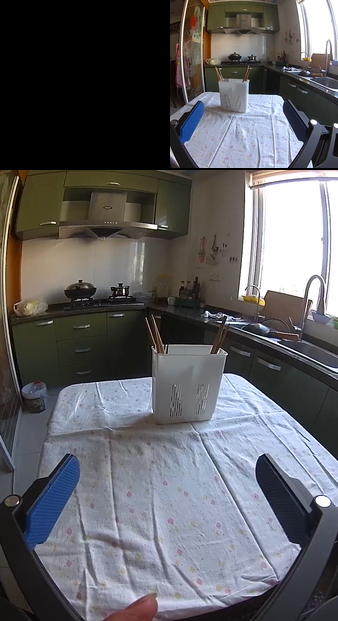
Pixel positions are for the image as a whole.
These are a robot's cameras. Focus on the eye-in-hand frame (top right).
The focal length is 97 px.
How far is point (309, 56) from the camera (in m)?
1.377
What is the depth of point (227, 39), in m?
2.476
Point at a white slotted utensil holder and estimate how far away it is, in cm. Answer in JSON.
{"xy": [234, 95], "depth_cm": 44.7}
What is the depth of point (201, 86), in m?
1.895
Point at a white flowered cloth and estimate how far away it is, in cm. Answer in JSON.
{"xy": [243, 136], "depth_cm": 29.9}
